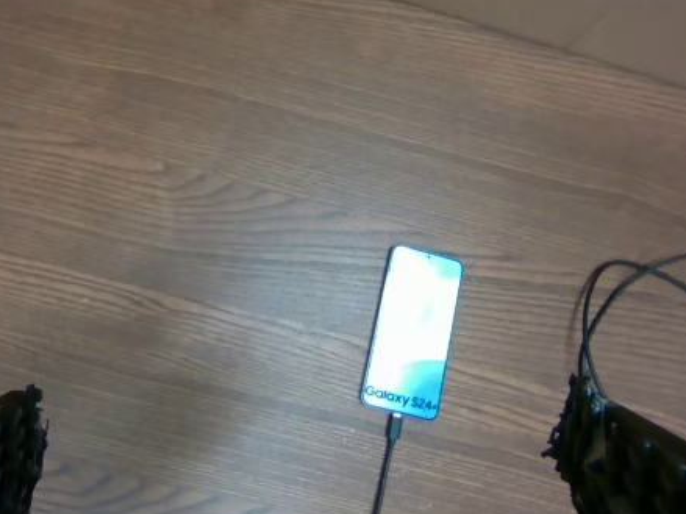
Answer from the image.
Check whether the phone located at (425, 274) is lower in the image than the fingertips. no
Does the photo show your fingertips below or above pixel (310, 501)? above
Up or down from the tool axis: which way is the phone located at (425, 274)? down
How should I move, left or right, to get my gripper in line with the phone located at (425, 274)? right
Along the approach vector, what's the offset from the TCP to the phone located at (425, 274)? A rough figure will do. around 37 centimetres
